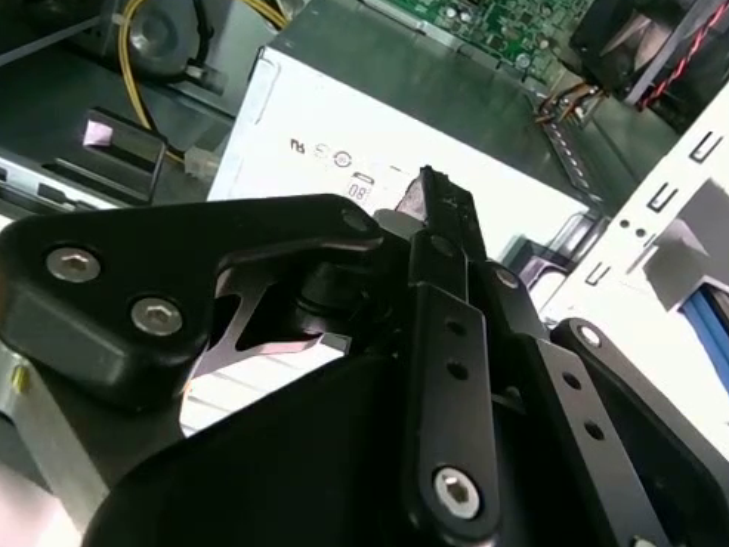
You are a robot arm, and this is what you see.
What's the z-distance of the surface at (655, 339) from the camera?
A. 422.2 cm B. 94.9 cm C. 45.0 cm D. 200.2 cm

C.

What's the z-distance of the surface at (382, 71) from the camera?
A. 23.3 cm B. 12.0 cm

A.

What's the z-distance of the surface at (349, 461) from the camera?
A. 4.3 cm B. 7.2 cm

B.

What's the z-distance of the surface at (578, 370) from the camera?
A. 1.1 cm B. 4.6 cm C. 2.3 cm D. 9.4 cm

D.

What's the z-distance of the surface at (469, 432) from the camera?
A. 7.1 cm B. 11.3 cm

A.

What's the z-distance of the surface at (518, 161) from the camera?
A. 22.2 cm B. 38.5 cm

A.

